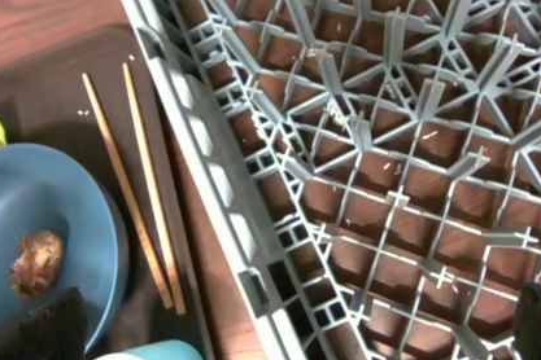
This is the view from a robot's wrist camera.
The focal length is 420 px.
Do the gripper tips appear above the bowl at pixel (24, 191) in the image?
no
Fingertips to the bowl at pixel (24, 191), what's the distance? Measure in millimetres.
392 millimetres
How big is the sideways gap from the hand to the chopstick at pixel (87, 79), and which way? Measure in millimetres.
left 211 millimetres
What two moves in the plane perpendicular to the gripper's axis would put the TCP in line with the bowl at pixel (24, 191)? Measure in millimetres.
left 260 millimetres / down 111 millimetres
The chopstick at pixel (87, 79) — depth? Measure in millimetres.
410 millimetres
